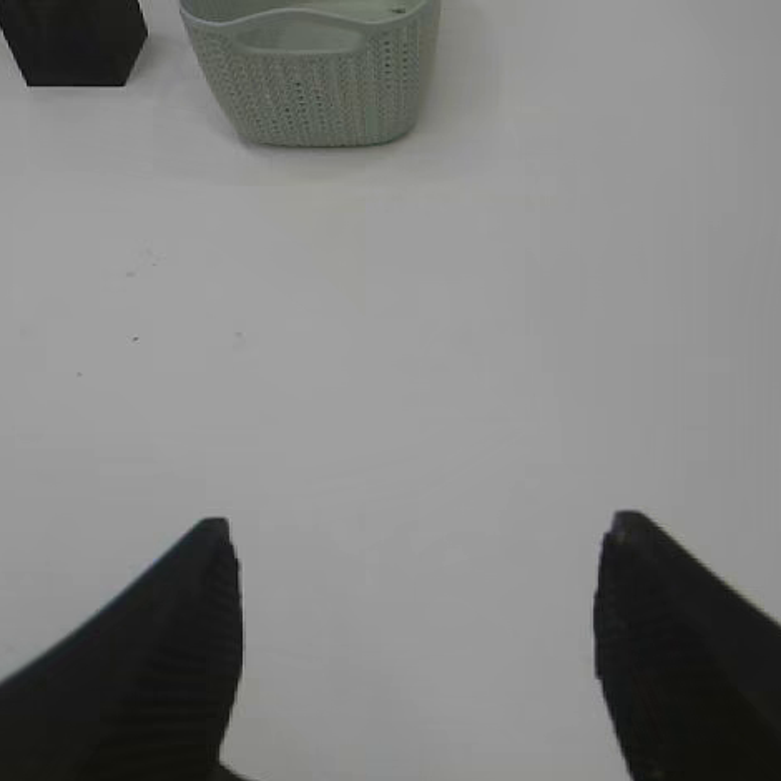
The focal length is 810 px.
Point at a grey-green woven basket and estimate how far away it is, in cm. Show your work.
Position in the image: (309, 75)
Opposite edges: (203, 73), (429, 73)
Apparent span = 429 − 203 = 226 px
True span ≈ 13.6 cm
Depth = focal length × true span ÷ apparent span = 810 × 13.6 ÷ 226 = 48.7 cm
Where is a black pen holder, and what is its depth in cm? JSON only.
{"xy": [67, 37], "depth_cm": 55.8}
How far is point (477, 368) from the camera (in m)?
0.417
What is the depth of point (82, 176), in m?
0.522
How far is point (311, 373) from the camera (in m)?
0.419
